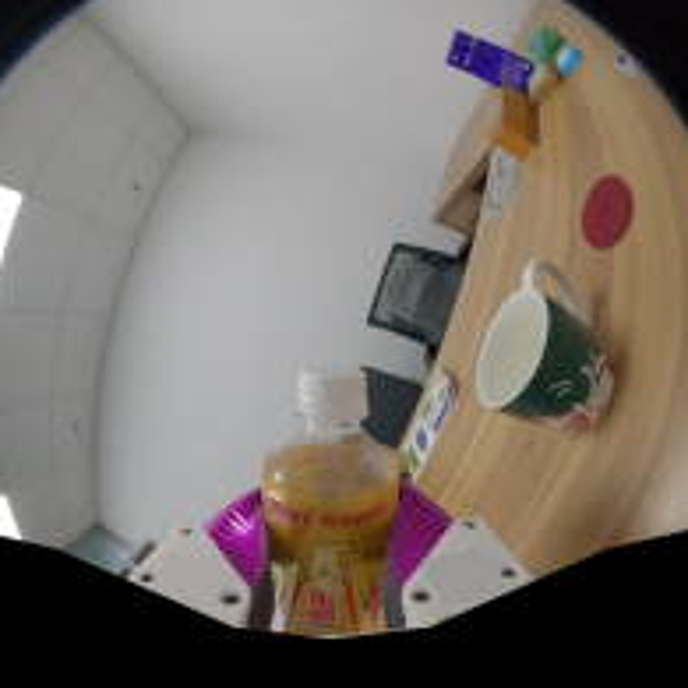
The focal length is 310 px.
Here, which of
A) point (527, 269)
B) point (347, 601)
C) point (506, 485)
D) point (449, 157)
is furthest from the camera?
point (449, 157)

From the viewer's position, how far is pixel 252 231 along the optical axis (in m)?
1.73

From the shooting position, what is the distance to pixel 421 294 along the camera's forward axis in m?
1.23

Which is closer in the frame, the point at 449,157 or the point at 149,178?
the point at 449,157

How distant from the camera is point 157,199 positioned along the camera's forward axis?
1.75m

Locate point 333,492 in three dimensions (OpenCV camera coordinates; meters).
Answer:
(-0.003, 0.046, 0.088)

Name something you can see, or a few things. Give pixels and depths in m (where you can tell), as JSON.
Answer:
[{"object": "clear plastic bottle", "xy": [329, 502]}, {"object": "red round coaster", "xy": [608, 209]}, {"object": "black chair", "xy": [418, 294], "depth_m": 1.252}, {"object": "green mug", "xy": [545, 347], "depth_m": 0.138}, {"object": "wooden table", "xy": [573, 354], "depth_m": 0.140}, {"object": "purple box", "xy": [485, 58]}]

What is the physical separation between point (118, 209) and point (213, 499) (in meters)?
2.04

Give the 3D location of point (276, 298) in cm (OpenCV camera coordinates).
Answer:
(-38.2, -26.6, 172.8)

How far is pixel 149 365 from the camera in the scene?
1755 millimetres

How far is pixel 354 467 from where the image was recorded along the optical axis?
95 millimetres

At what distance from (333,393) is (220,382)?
1.81 m

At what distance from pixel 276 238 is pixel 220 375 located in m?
0.89

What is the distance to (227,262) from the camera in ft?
5.69

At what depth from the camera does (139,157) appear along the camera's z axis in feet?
4.52

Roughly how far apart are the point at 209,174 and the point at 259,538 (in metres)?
2.25

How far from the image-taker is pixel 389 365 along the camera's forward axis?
5.620 feet

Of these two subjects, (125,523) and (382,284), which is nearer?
(382,284)
